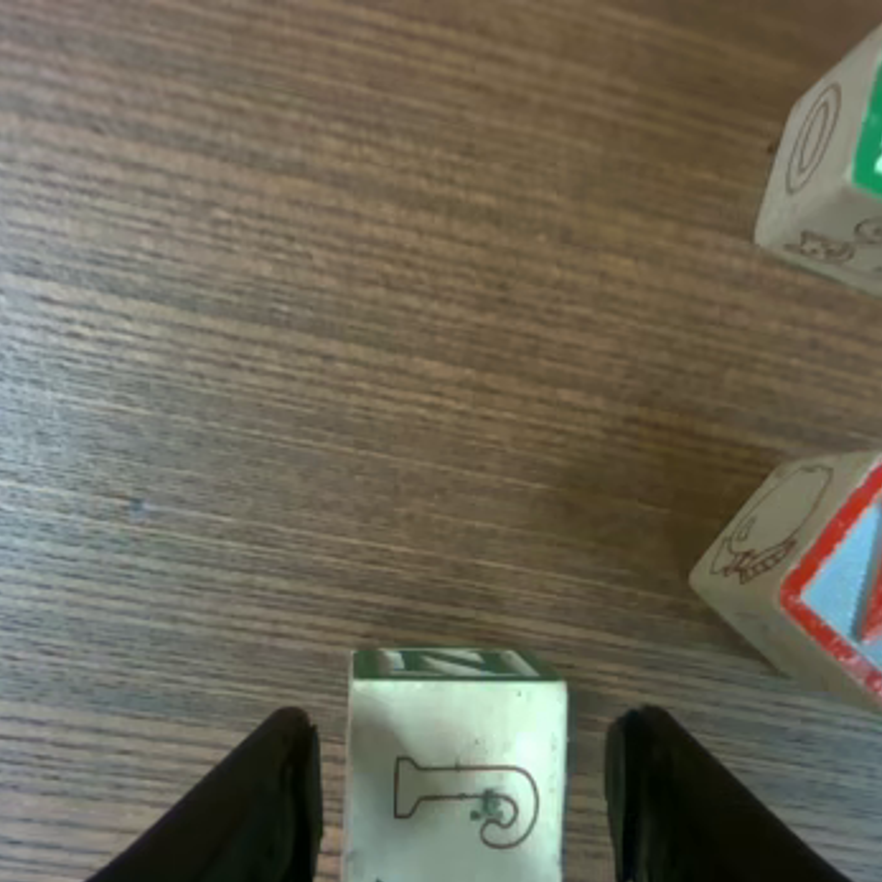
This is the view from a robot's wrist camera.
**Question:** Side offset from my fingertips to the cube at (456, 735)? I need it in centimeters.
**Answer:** left 0.2

